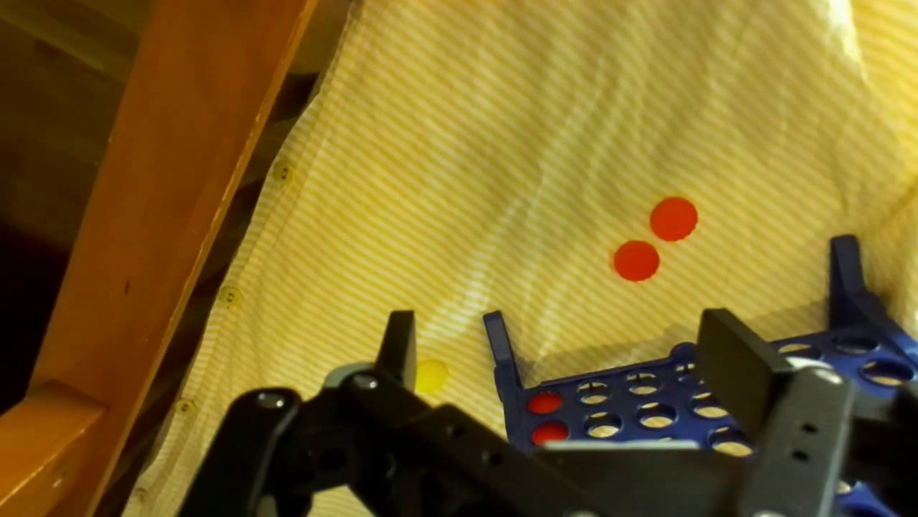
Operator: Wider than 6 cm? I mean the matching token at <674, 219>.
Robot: no
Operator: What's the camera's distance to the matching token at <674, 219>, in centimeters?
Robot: 37 cm
